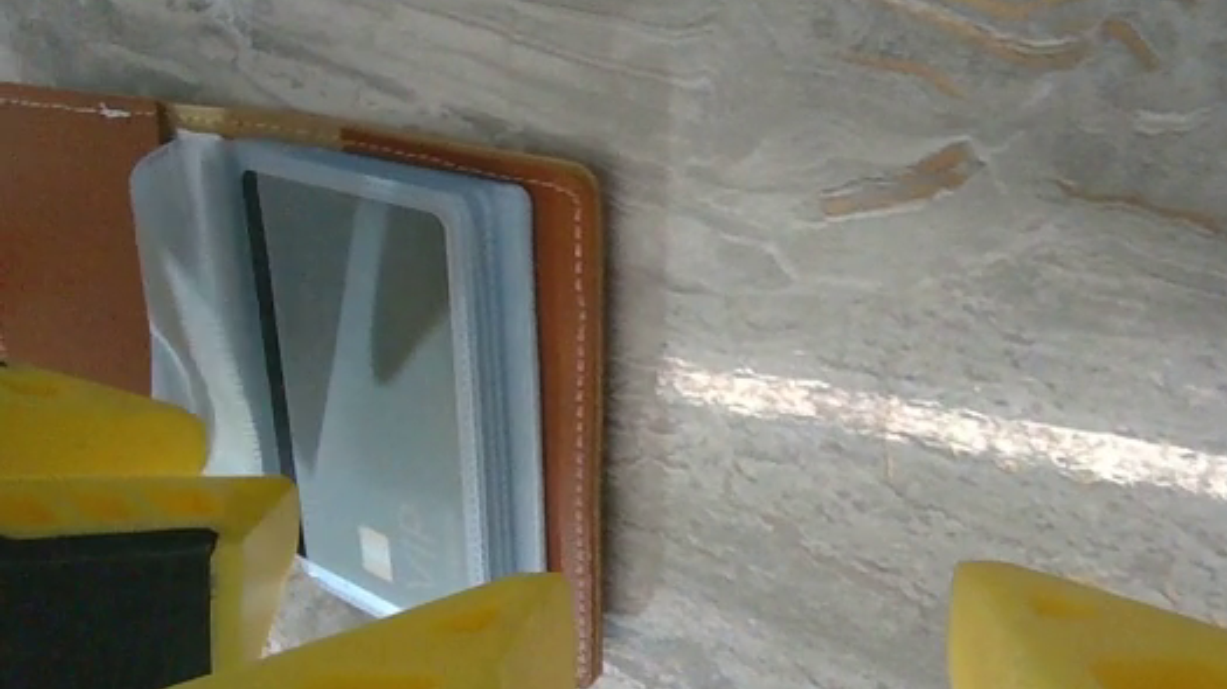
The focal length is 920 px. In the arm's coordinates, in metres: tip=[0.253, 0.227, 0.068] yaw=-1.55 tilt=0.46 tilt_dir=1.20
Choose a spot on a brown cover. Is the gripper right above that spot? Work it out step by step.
Brown cover: pixel (71, 145)
Where the gripper would land: (907, 403)
Gap right in the picture ≈ -0.179 m
Gap up in the picture ≈ 0.036 m
Picture right, in the arm's axes = (cos(yaw), sin(yaw)) = (cos(-1.55), sin(-1.55)) = (0.021, -1.000)
Picture up, in the arm's axes = (-sin(yaw), cos(yaw)) = (1.000, 0.021)
Move = gap right × picture right + gap up × picture up = -0.179 × (0.021, -1.000) + 0.036 × (1.000, 0.021) = (0.032, 0.180) m
New position = tip + move = (0.253, 0.227) + (0.032, 0.180) = (0.285, 0.407) m
Distance to move = √(0.032² + 0.180²) = 0.183 m
Lined up (within 0.02 m)? 0.183 ≥ 0.02, so no
